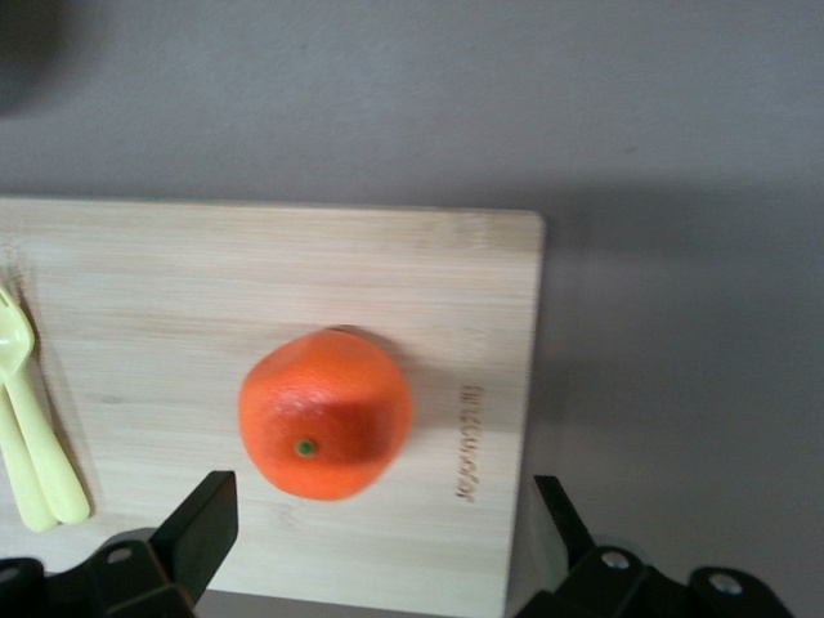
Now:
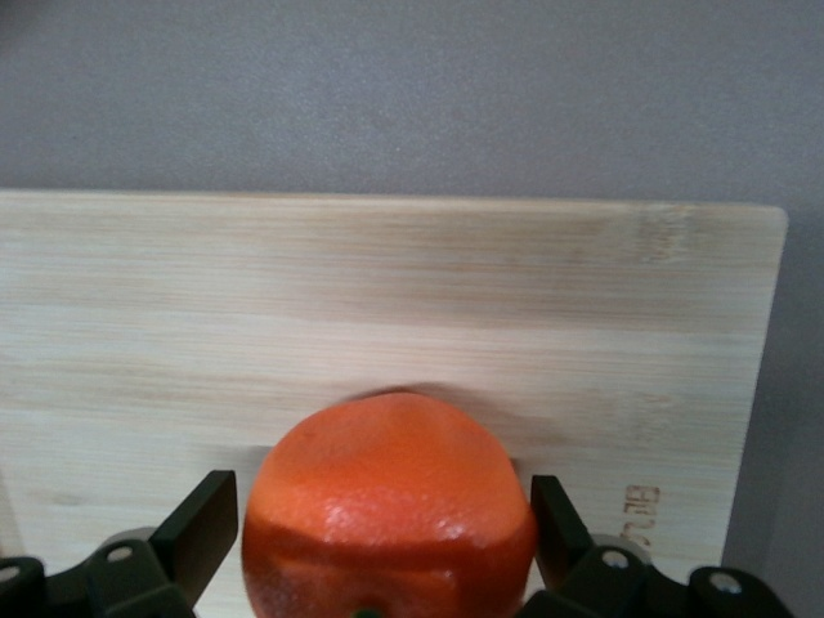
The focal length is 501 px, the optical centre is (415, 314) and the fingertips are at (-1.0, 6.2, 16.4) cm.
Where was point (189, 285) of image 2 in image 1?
[186, 260]
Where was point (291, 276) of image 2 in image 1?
[250, 255]
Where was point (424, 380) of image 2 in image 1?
[337, 320]
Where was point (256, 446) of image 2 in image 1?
[233, 362]
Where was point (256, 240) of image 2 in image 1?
[227, 232]
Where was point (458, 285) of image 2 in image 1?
[353, 261]
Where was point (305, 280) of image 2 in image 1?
[259, 257]
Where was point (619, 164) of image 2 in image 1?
[452, 184]
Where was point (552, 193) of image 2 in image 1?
[411, 202]
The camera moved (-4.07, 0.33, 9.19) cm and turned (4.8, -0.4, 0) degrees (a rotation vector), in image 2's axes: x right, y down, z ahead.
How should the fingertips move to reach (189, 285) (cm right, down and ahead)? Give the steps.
In image 1: (186, 260)
Lens distortion: small
Without the rotation = (186, 260) rotated by (-4.8, 0.4, 0) degrees = (191, 302)
Disparity in y = 302 - 285 = 17 px
Pixels from centre = 302 - 314 = -12 px
Depth = (focal length * move down - pixels from centre * move ahead) / disparity = (501 * 0.33 - (-12) * 9.19) / 17 = (165.33 - (-110.28)) / 17 = 275.61 / 17 = 16.2 cm
Right of the camera = (x - centre x) * depth / focal length = (189 - 415) * 16.2 / 501 = -7.3 cm
Down from the camera = (y - centre y) * depth / focal length = (285 - 314) * 16.2 / 501 = -0.9 cm
From the fingertips = (right, down, depth) - fingertips = (-7.3, -0.9, 16.2) - (-1.0, 6.2, 16.4) = (-6.3, -7.1, -0.2) cm
Would the fingertips close on that exact spot? no
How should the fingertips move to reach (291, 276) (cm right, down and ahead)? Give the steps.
In image 1: (250, 255)
Lens distortion: small
Without the rotation = (250, 255) rotated by (-4.8, 0.4, 0) degrees = (255, 297)
Disparity in x = 255 - 291 = -36 px
Pixels from centre = 255 - 415 = -160 px
Depth = (focal length * move right - pixels from centre * move ahead) / disparity = (501 * (-4.07) - (-160) * 9.19) / (-36) = (-2039.07 - (-1470.4)) / (-36) = -568.67 / (-36) = 15.8 cm
Right of the camera = (x - centre x) * depth / focal length = (291 - 415) * 15.8 / 501 = -3.9 cm
Down from the camera = (y - centre y) * depth / focal length = (276 - 314) * 15.8 / 501 = -1.2 cm
From the fingertips = (right, down, depth) - fingertips = (-3.9, -1.2, 15.8) - (-1.0, 6.2, 16.4) = (-2.9, -7.4, -0.6) cm
Would the fingertips close on that exact spot? no
